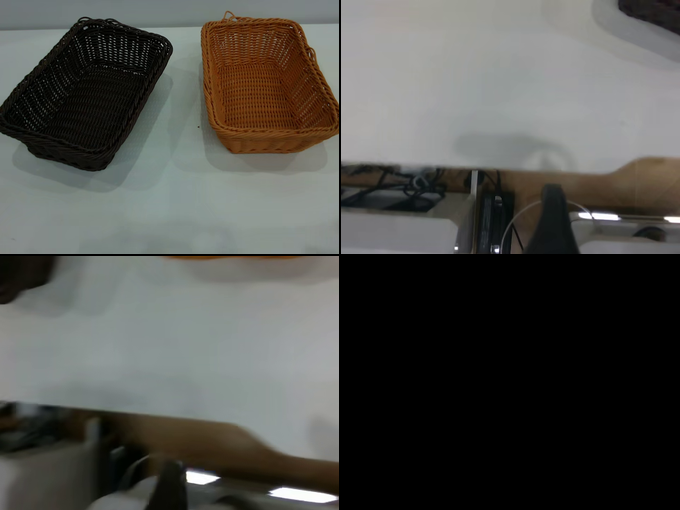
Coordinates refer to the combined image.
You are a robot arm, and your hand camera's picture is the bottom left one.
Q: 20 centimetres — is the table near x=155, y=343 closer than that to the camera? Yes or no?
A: no
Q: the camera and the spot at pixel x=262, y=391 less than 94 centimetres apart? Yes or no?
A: yes
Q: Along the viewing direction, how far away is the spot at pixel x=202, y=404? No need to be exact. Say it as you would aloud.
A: forty-four centimetres
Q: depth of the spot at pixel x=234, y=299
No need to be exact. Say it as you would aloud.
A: forty-two centimetres
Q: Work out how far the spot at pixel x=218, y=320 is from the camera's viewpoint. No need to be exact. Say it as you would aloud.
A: forty-three centimetres
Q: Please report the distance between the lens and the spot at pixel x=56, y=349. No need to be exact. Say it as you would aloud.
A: fifty-one centimetres
